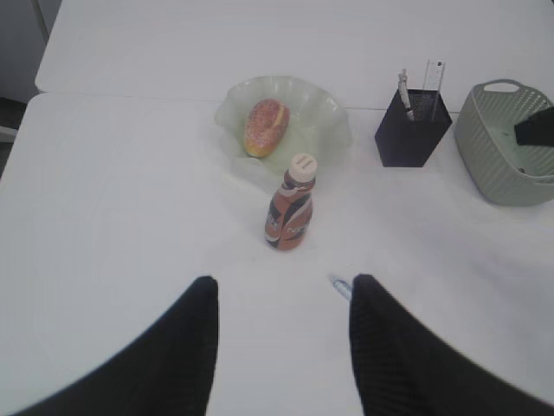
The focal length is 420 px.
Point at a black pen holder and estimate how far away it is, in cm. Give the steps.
Location: (407, 142)
Edge pixels: (395, 165), (431, 91)
Span in pixels = sqrt((431 - 395)^2 + (165 - 91)^2) = 82 px
Real span ≈ 12.9 cm
Depth = focal length * real span / span in pixels = 420 * 12.9 / 82 = 66.1 cm
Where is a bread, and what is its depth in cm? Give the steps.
Location: (268, 119)
Edge pixels: (253, 156), (276, 100)
Span in pixels = sqrt((276 - 253)^2 + (156 - 100)^2) = 61 px
Real span ≈ 9.9 cm
Depth = focal length * real span / span in pixels = 420 * 9.9 / 61 = 68.2 cm
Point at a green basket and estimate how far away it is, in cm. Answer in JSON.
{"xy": [512, 173], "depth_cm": 63.7}
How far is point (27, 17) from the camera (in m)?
1.251
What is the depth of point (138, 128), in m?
0.693
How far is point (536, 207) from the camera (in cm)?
70.7
